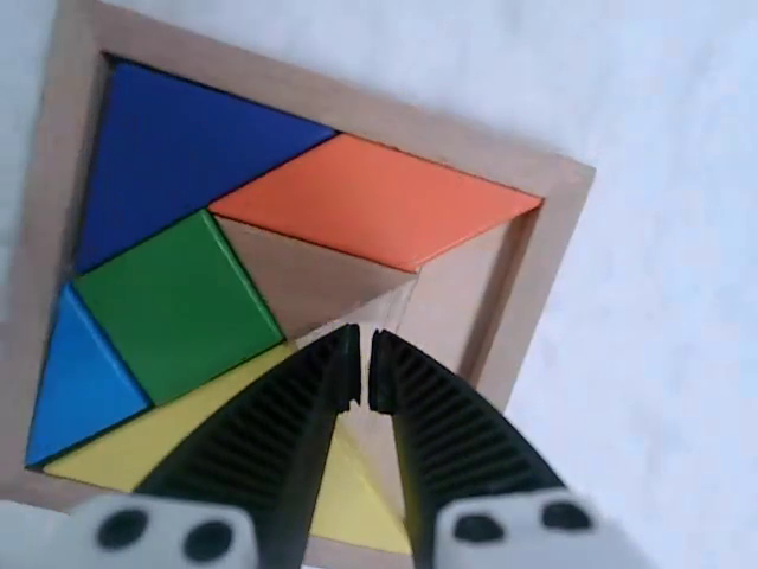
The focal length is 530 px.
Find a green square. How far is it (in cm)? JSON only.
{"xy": [178, 304], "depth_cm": 12.9}
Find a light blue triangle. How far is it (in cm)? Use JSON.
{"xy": [78, 385], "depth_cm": 13.2}
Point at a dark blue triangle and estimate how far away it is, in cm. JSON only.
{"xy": [178, 142], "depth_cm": 12.1}
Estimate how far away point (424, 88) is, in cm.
12.9
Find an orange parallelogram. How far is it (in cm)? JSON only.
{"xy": [374, 200], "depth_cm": 12.6}
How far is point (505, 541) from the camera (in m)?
0.072
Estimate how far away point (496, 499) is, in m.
0.078
